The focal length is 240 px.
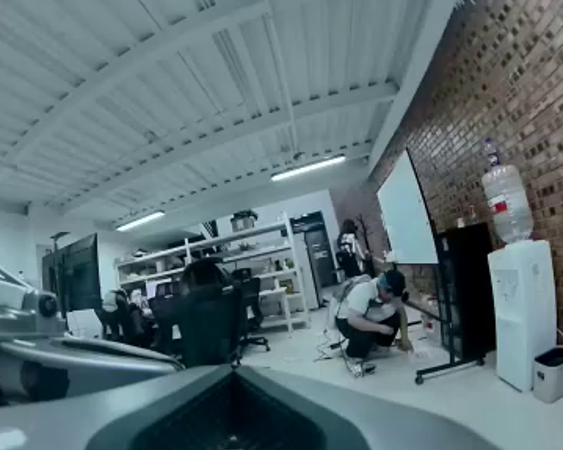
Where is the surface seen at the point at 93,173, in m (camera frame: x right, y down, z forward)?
(-2.690, -0.841, 2.777)

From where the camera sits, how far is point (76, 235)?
326.7cm

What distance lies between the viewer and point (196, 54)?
176.9 cm

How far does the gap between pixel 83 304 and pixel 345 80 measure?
11.989 ft

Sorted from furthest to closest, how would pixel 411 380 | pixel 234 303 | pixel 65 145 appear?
1. pixel 65 145
2. pixel 411 380
3. pixel 234 303

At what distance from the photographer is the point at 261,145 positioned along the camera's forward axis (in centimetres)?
358.7

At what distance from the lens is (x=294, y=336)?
3.297 metres

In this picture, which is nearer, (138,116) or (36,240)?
(138,116)

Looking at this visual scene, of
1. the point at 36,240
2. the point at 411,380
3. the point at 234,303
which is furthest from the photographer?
the point at 36,240

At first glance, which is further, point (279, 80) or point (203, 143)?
point (203, 143)

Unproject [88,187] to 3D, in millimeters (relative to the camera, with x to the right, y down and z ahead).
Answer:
(-3081, -705, 3070)

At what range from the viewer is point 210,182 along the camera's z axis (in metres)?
4.396

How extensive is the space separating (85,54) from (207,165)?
2463 mm

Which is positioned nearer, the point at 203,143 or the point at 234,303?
the point at 234,303

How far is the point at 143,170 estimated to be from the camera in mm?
3069

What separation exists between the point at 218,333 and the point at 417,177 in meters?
1.731

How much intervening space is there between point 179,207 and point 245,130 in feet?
7.701

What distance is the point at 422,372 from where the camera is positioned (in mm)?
1459

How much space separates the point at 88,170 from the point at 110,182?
46.9cm

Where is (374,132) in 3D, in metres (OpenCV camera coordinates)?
(1.583, -1.562, 3.933)

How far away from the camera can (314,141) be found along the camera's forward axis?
12.885 ft

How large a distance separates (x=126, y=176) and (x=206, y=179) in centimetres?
147.0

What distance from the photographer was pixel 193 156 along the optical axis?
299.6 cm
